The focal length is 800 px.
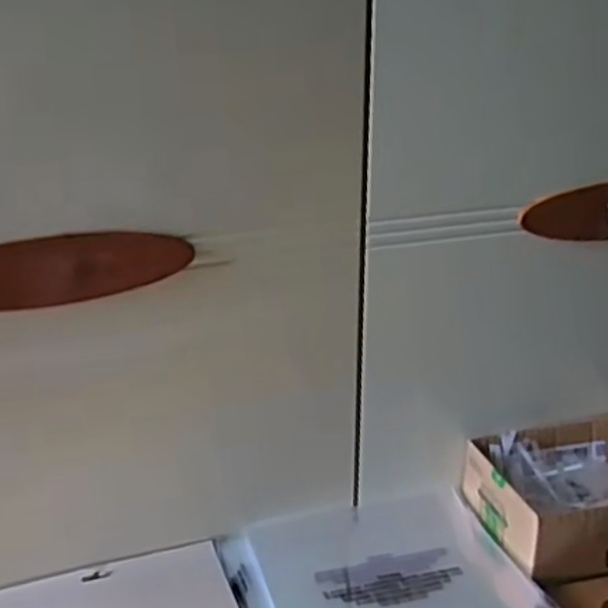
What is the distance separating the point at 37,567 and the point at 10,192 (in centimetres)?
31.9

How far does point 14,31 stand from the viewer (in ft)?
2.27

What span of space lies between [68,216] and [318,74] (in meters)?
0.25

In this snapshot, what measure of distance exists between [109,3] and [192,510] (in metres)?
0.46

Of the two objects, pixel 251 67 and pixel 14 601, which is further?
pixel 251 67

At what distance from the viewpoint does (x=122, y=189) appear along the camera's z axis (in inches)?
28.72

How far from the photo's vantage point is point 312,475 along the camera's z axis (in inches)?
28.66

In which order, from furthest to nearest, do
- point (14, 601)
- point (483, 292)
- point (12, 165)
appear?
point (483, 292) > point (12, 165) > point (14, 601)

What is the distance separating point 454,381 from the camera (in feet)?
2.52

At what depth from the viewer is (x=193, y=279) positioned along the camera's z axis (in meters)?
0.72

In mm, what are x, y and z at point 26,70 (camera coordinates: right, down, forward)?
(-239, -200, 698)

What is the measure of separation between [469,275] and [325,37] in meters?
0.25

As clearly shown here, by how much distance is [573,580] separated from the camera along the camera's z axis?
0.65 m

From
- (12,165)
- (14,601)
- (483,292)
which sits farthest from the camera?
(483,292)

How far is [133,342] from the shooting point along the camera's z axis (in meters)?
0.71

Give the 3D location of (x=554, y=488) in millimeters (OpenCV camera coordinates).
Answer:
(223, 164, 711)

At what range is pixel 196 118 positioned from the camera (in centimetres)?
74.1

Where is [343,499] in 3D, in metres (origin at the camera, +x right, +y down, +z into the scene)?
(0.036, 0.178, 0.722)

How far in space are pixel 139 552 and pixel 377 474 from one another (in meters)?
0.22

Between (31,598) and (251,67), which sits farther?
(251,67)

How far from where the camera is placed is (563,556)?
2.096 feet

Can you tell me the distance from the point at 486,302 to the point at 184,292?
0.942 ft

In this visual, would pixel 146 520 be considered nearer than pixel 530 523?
No
